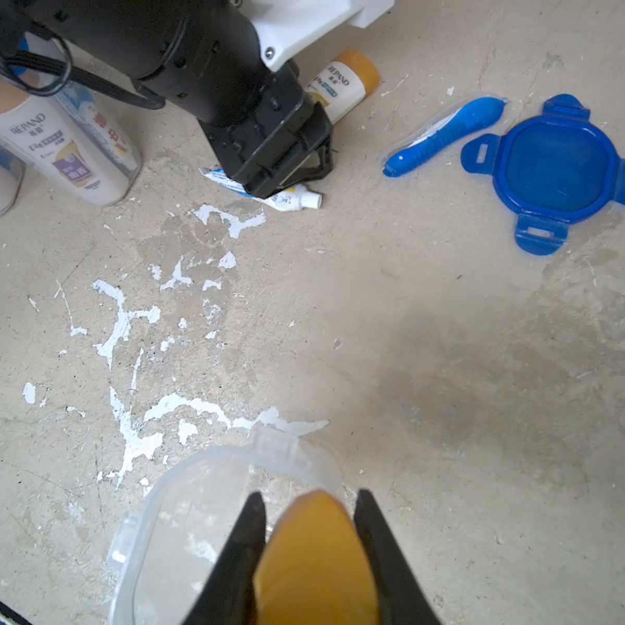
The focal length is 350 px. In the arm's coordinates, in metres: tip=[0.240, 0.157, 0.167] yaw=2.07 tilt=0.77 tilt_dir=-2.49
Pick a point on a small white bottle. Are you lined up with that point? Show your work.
Small white bottle: at (313, 568)
Spot straight below the gripper: (307, 511)
Offset right in the image ≈ 0.005 m
Offset up in the image ≈ -0.004 m
Image right, in the arm's axes = (cos(yaw), sin(yaw)) = (cos(2.07), sin(2.07)) = (-0.479, 0.878)
Image up, in the arm's axes = (-sin(yaw), cos(yaw)) = (-0.878, -0.479)
Move = offset right × image right + offset up × image up = 0.005 × (-0.479, 0.878) + (-0.004) × (-0.878, -0.479) = (0.001, 0.006) m
Goal = tip + move = (0.240, 0.157) + (0.001, 0.006) = (0.241, 0.163) m
Length of the move = √(0.001² + 0.006²) = 0.006 m
Lined up (within 0.02 m)? 0.006 < 0.02, so yes
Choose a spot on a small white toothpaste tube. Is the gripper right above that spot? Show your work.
Small white toothpaste tube: at (296, 199)
Spot straight below the gripper: (307, 511)
Offset right in the image ≈ -0.031 m
Offset up in the image ≈ 0.188 m
Image right, in the arm's axes = (cos(yaw), sin(yaw)) = (cos(2.07), sin(2.07)) = (-0.479, 0.878)
Image up, in the arm's axes = (-sin(yaw), cos(yaw)) = (-0.878, -0.479)
Move = offset right × image right + offset up × image up = -0.031 × (-0.479, 0.878) + 0.188 × (-0.878, -0.479) = (-0.150, -0.117) m
Goal = tip + move = (0.240, 0.157) + (-0.150, -0.117) = (0.090, 0.040) m
Length of the move = √((-0.150)² + (-0.117)²) = 0.190 m
Lined up (within 0.02 m)? 0.190 ≥ 0.02, so no
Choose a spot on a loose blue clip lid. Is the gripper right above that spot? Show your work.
Loose blue clip lid: at (555, 169)
Spot straight below the gripper: (307, 511)
Offset right in the image ≈ 0.168 m
Offset up in the image ≈ 0.195 m
Image right, in the arm's axes = (cos(yaw), sin(yaw)) = (cos(2.07), sin(2.07)) = (-0.479, 0.878)
Image up, in the arm's axes = (-sin(yaw), cos(yaw)) = (-0.878, -0.479)
Move = offset right × image right + offset up × image up = 0.168 × (-0.479, 0.878) + 0.195 × (-0.878, -0.479) = (-0.252, 0.054) m
Goal = tip + move = (0.240, 0.157) + (-0.252, 0.054) = (-0.012, 0.211) m
Length of the move = √((-0.252)² + 0.054²) = 0.258 m
Lined up (within 0.02 m)? 0.258 ≥ 0.02, so no
